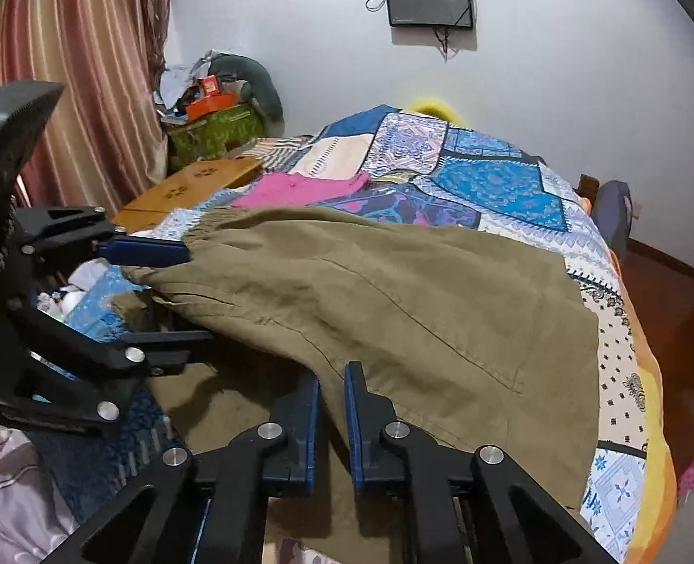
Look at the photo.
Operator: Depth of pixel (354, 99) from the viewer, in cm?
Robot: 142 cm.
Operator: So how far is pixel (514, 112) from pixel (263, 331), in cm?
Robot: 156 cm.
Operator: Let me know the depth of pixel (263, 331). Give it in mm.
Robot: 133 mm.
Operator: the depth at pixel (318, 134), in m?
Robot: 0.83 m.
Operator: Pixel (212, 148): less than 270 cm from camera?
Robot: Yep.
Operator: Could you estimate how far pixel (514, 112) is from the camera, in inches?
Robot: 45 in.
